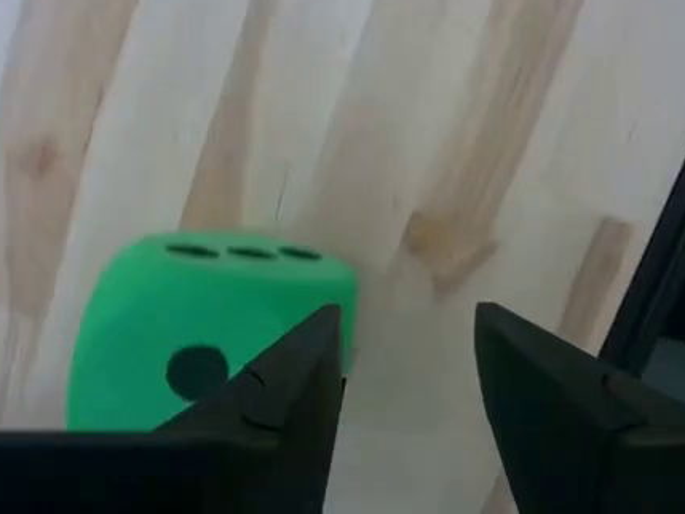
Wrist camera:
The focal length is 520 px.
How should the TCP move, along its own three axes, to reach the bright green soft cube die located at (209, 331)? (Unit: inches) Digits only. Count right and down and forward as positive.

-2.1, 0.8, 1.2

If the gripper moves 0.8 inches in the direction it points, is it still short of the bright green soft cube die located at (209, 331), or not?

Yes

